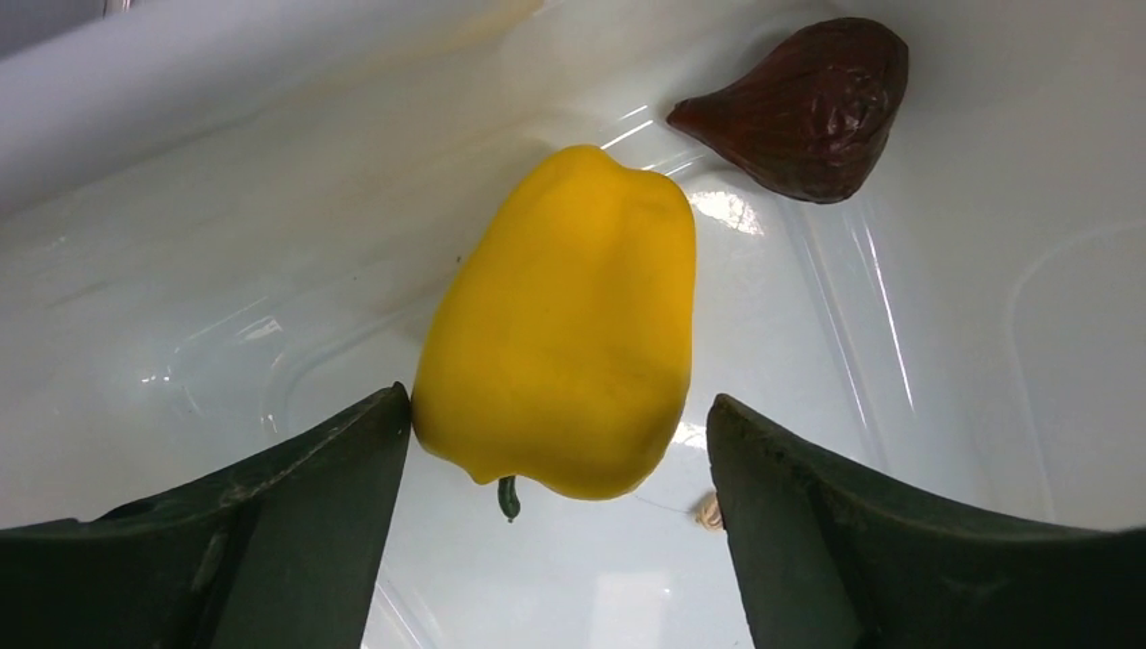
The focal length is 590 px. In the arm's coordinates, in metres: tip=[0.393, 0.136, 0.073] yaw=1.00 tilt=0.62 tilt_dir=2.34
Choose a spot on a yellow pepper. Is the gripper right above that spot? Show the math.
Yellow pepper: at (554, 365)
Spot straight below the gripper: (554, 403)
Gap right in the image: about -0.001 m
Gap up in the image: about 0.014 m
Image right, in the arm's axes = (cos(yaw), sin(yaw)) = (cos(1.00), sin(1.00)) = (0.540, 0.841)
Image up, in the arm's axes = (-sin(yaw), cos(yaw)) = (-0.841, 0.540)
Move = gap right * image right + gap up * image up = -0.001 * (0.540, 0.841) + 0.014 * (-0.841, 0.540) = (-0.012, 0.007) m
New position = tip + move = (0.393, 0.136) + (-0.012, 0.007) = (0.381, 0.143) m
Distance to move = sqrt((-0.012)^2 + 0.007^2) = 0.014 m
Lined up (within 0.02 m)? 0.014 < 0.02, so yes
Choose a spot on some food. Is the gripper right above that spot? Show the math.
Food: at (798, 122)
Spot straight below the gripper: (554, 403)
Gap right in the image: about 0.072 m
Gap up in the image: about 0.070 m
Image right, in the arm's axes = (cos(yaw), sin(yaw)) = (cos(1.00), sin(1.00)) = (0.540, 0.841)
Image up, in the arm's axes = (-sin(yaw), cos(yaw)) = (-0.841, 0.540)
Move = gap right * image right + gap up * image up = 0.072 * (0.540, 0.841) + 0.070 * (-0.841, 0.540) = (-0.020, 0.098) m
New position = tip + move = (0.393, 0.136) + (-0.020, 0.098) = (0.373, 0.234) m
Distance to move = sqrt((-0.020)^2 + 0.098^2) = 0.100 m
Lined up (within 0.02 m)? 0.100 >= 0.02, so no
